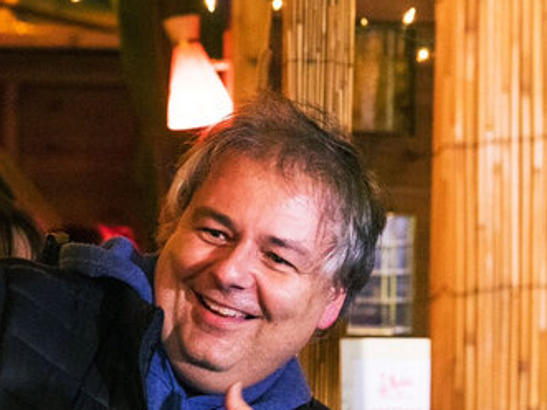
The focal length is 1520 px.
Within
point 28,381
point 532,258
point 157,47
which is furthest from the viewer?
point 157,47

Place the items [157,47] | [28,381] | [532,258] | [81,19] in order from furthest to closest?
1. [81,19]
2. [157,47]
3. [28,381]
4. [532,258]

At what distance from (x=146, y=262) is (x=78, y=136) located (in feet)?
16.8

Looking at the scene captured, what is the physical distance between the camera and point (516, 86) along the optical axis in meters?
1.48

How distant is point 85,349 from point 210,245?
267 mm

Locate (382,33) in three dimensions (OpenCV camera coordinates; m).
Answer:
(0.43, -0.68, 6.05)

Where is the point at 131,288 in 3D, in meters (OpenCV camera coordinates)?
(-0.22, 0.13, 2.45)

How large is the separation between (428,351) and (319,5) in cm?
169

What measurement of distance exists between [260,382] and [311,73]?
2.96ft

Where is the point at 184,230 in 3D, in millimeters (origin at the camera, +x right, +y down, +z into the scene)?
(-146, 43, 2532)

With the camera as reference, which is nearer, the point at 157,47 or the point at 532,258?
the point at 532,258

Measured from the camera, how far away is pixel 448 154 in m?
1.50

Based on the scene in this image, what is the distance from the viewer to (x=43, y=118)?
766 cm

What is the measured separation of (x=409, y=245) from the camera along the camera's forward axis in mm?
6192

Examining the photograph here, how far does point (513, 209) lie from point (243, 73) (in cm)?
358

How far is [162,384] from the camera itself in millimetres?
2491

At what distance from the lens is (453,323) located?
1.49 m

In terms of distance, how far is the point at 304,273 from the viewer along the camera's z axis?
8.10ft

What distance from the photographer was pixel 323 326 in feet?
8.60

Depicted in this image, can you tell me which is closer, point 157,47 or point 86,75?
point 157,47

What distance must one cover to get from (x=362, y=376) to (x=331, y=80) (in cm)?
164

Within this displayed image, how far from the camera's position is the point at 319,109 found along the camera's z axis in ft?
9.53
